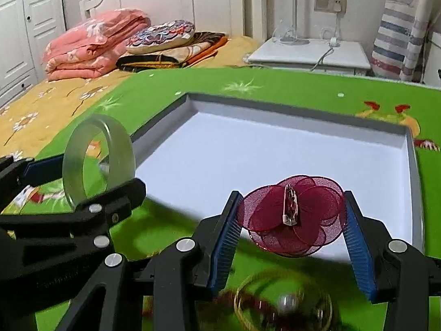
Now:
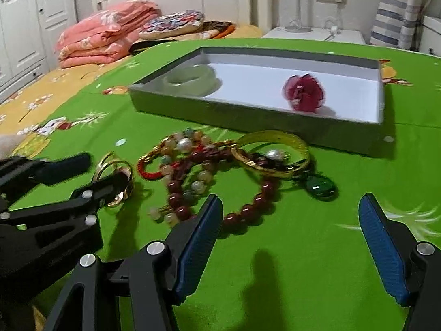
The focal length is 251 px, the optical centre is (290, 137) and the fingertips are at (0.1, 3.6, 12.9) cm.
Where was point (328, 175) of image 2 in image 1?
[354, 324]
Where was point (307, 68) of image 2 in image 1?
[313, 130]
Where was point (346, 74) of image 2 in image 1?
[361, 139]
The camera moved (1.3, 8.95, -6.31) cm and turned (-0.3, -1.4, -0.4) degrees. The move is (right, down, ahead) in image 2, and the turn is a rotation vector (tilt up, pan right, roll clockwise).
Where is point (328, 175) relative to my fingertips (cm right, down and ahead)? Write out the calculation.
Match in image 1: (354, 324)
Lens distortion: too large to triangulate
Depth ≈ 19.3 cm
Right of the camera = (x − centre x) × depth / focal length = (328 − 290) × 19.3 / 251 = 2.9 cm
Down from the camera = (y − centre y) × depth / focal length = (175 − 137) × 19.3 / 251 = 2.9 cm
From the fingertips = (right, down, depth) − fingertips = (2.9, 2.9, 19.3) − (0.1, 3.6, 12.9) = (2.8, -0.7, 6.4) cm
If I closed now, would that point be between the fingertips? no
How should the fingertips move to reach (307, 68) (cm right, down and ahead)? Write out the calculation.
Match in image 1: (313, 130)
Lens distortion: small
With the camera's turn undone = (313, 130) rotated by (0.3, 1.4, 0.4) degrees = (319, 129)
Shift in y = 129 − 68 = 61 px
Pixels from centre = 129 − 137 = -8 px
Depth = (focal length × move down − pixels from centre × move ahead) / shift = (251 × 8.95 − (-8) × (-6.31)) / 61 = (2246.45 − 50.48) / 61 = 2195.97 / 61 = 36.0 cm
Right of the camera ≈ 2.4 cm
Down from the camera ≈ -10.1 cm
From the fingertips = (right, down, depth) − fingertips = (2.4, -10.1, 36.0) − (0.1, 3.6, 12.9) = (2.3, -13.7, 23.1) cm
If I closed now, would that point be between the fingertips? no
